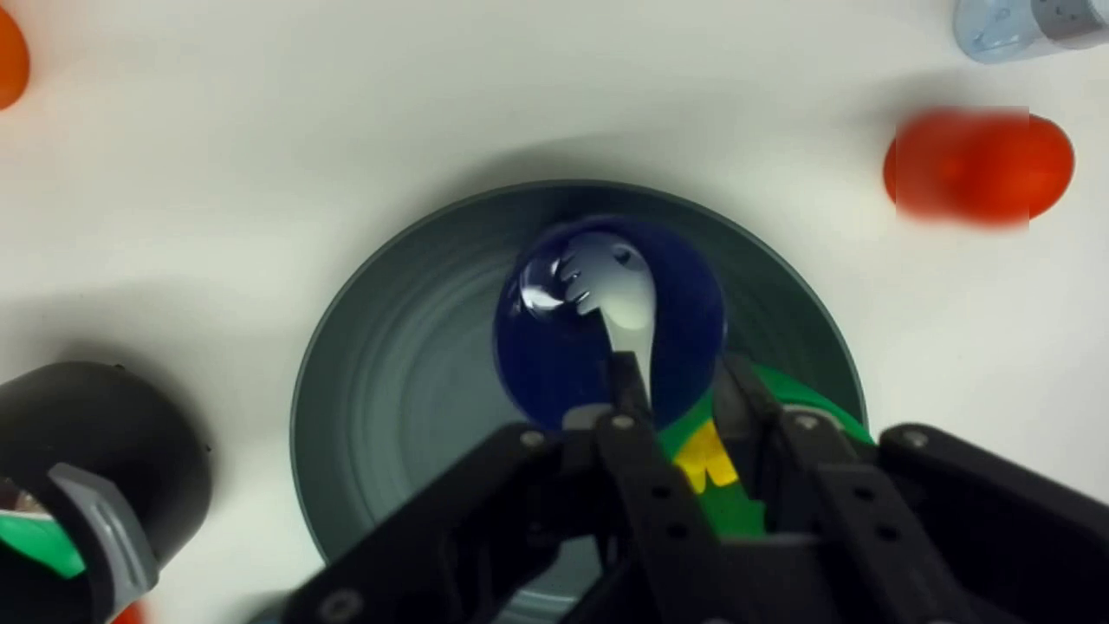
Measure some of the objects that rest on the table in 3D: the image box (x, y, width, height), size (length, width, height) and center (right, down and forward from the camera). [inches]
1. red tomato: [884, 108, 190, 116]; [1.6, 1.5, 2.3]; [6.2, -2.3, 9.5] in

